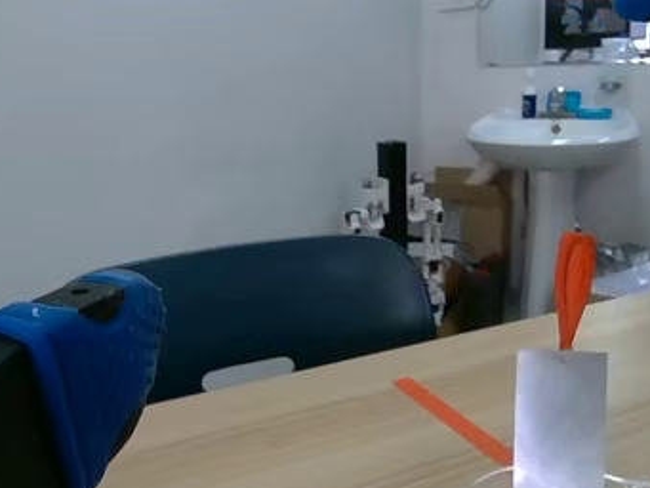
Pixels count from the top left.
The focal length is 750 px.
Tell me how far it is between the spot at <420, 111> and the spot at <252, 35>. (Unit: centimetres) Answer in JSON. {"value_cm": 121.7}
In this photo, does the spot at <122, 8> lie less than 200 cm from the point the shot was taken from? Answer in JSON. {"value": true}
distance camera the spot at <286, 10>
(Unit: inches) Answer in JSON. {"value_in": 75.5}
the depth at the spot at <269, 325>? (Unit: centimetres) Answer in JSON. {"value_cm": 84.7}
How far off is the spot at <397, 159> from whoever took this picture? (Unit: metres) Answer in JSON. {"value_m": 2.098}
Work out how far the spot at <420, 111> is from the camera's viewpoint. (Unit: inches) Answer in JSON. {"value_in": 113.6}
